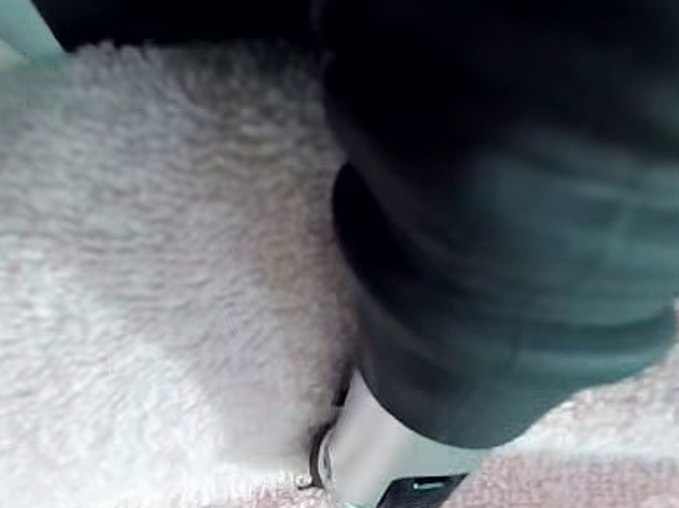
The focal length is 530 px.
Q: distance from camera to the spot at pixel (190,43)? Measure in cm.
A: 10.0 centimeters.
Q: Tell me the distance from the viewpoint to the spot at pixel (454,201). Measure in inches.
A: 2.3 inches.
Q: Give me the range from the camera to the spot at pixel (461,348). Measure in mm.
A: 72 millimeters.
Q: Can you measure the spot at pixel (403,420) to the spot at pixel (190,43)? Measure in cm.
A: 7.5 centimeters.
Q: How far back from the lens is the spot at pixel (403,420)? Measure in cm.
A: 8.1 centimeters.
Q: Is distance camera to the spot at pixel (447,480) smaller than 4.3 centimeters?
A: No.
